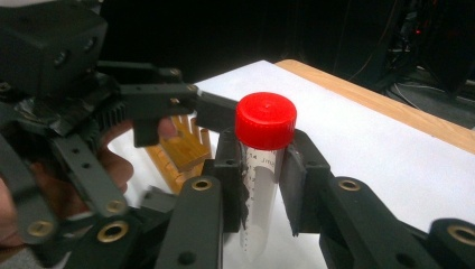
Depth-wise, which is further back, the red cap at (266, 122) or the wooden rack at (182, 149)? The wooden rack.
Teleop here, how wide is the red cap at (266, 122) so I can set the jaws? 1.7 centimetres.
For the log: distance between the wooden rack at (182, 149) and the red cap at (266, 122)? 18.9 centimetres.
